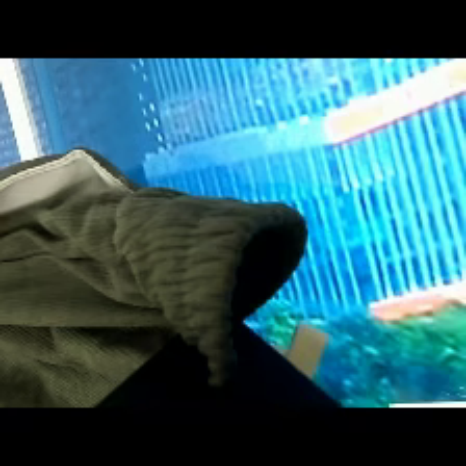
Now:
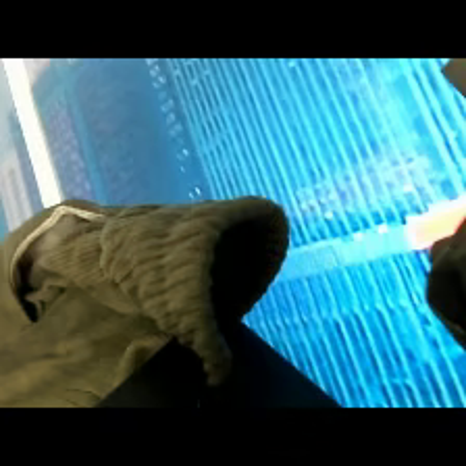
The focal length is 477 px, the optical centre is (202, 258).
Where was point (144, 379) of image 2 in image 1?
on the gripper
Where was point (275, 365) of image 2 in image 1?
on the gripper
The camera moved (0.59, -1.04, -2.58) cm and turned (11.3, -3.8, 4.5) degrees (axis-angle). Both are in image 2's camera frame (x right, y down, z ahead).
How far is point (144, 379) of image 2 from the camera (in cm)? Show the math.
In image 1: it moves with the camera, so can't triangulate
Depth by eye: about 11.3 cm
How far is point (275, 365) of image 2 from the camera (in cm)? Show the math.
In image 1: it moves with the camera, so can't triangulate
Depth by eye: about 12.2 cm
